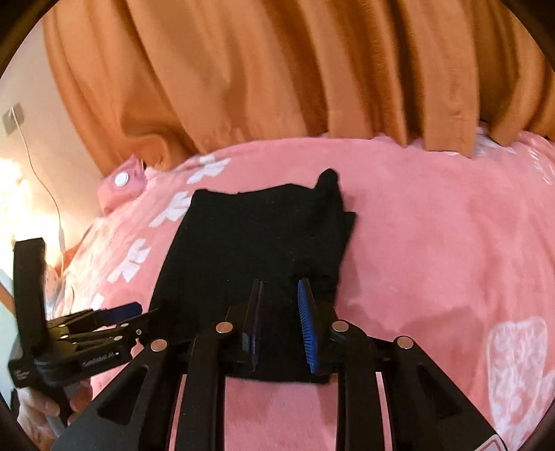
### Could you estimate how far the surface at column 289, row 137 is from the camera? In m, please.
0.455 m.

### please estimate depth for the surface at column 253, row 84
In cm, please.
36.3 cm.

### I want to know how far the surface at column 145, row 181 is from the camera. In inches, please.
22.1 in.

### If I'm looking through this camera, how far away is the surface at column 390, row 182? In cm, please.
29.1 cm.

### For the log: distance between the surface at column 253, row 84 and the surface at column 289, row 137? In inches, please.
5.9 in.

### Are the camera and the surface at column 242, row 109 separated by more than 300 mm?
Yes.

